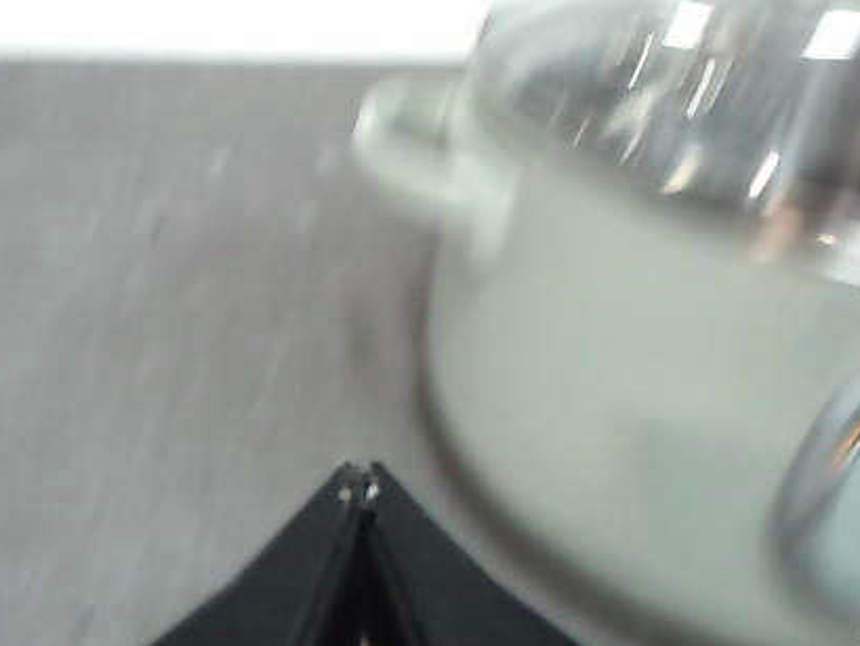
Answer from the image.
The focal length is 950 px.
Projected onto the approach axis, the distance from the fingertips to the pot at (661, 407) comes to 10.2 cm.
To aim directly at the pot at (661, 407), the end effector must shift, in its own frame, down.
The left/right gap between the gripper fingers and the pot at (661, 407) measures 7.6 cm to the right.
